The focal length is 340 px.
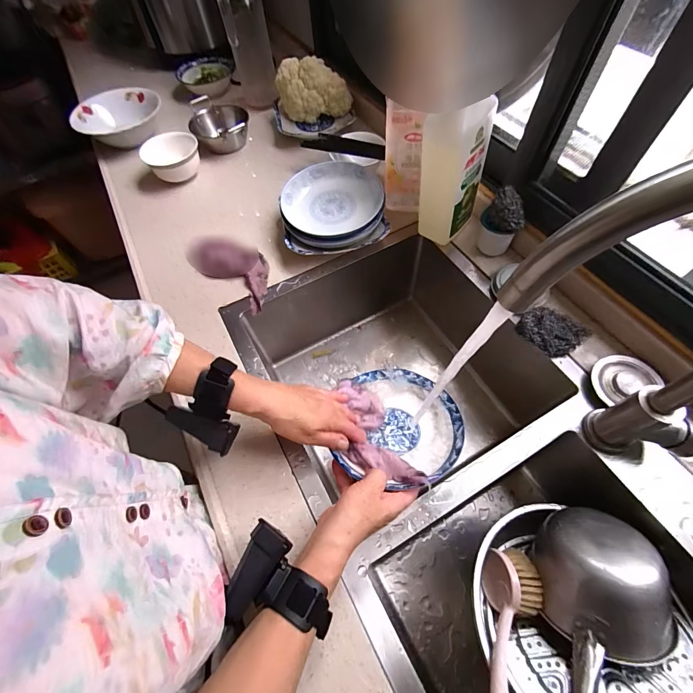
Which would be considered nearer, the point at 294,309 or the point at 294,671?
the point at 294,671

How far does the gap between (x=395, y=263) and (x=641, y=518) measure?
1.656 ft

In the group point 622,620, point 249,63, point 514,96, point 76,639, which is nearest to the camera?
point 76,639

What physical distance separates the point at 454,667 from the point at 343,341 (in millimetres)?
537

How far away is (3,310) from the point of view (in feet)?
0.810

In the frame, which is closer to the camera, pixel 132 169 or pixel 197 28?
pixel 132 169

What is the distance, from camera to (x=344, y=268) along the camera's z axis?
0.596 metres

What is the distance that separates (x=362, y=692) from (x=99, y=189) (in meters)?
1.632

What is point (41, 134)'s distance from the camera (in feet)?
3.712

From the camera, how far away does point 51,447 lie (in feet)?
0.713

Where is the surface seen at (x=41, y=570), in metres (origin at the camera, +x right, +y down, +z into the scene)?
(-0.157, 0.115, 0.176)

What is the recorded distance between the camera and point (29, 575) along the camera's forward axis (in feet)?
0.558

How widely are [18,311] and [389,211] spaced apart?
568 mm

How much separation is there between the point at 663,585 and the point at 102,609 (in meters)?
0.490

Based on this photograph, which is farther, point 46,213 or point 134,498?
point 46,213

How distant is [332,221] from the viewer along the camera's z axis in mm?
588

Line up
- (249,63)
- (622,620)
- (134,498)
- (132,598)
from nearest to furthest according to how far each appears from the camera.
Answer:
(132,598)
(134,498)
(622,620)
(249,63)

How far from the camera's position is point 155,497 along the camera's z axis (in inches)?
11.46

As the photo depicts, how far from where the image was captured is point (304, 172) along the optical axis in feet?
2.029

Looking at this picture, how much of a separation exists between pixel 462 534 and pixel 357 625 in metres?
0.255

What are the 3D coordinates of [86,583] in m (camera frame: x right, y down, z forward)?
(-0.144, 0.131, 0.189)

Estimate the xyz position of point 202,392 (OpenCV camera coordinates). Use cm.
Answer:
(-14.9, 4.8, 35.5)

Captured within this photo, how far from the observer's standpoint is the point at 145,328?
1.093 feet
